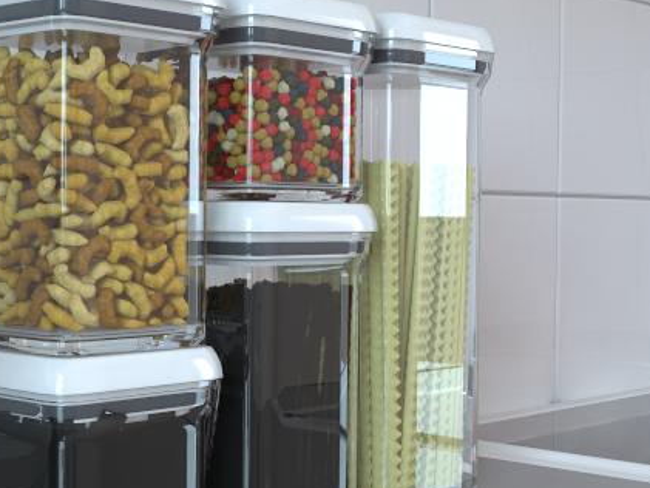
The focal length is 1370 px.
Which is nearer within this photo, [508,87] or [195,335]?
[195,335]

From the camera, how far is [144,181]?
57cm

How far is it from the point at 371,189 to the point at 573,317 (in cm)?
56

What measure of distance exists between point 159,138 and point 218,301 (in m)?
0.10

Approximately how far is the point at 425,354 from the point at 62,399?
0.24 m

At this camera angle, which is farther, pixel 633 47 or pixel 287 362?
pixel 633 47

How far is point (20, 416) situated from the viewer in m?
0.56

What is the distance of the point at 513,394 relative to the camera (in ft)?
3.79

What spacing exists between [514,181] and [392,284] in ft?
1.54

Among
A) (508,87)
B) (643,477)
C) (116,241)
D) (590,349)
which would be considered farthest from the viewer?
(590,349)

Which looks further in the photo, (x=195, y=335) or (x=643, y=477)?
(x=643, y=477)

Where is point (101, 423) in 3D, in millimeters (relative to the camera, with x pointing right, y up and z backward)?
(-91, -73, -556)

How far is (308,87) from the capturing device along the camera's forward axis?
65 cm

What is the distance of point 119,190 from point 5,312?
0.23 feet

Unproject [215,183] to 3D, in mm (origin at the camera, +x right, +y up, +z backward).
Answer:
(-51, 28, -639)

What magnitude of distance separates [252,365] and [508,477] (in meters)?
0.26

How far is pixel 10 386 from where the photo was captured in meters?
0.56

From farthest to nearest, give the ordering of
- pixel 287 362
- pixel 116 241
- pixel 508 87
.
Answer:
pixel 508 87 → pixel 287 362 → pixel 116 241

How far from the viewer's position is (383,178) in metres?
0.70

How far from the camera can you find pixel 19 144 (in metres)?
0.56

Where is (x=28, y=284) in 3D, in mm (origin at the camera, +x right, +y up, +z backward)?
(-121, -17, -559)

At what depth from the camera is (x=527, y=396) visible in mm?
1171

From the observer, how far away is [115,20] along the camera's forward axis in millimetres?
556
